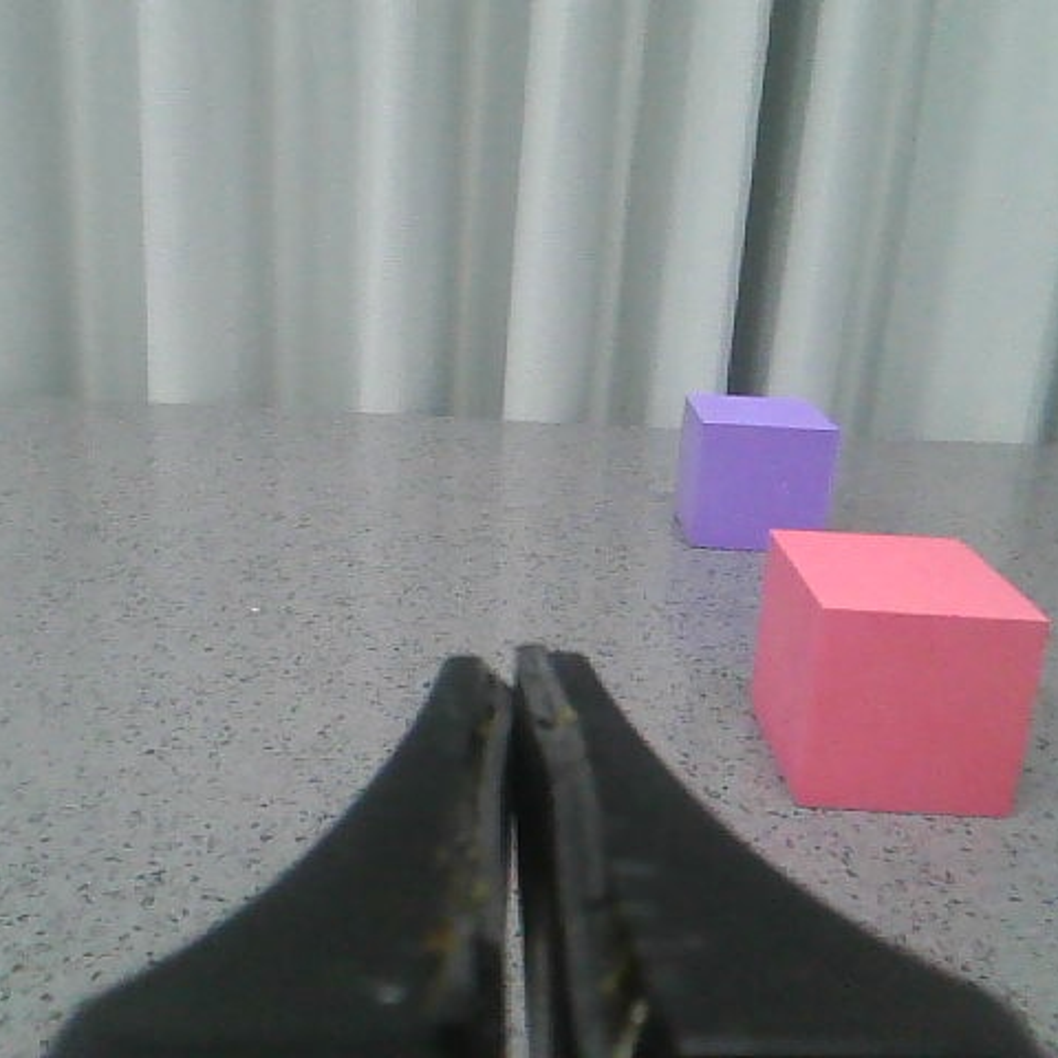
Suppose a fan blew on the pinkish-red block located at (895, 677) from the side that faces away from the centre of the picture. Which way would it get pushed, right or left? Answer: left
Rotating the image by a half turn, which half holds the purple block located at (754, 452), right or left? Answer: left
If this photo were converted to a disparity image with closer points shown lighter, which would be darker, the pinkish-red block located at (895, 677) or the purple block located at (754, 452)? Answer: the purple block
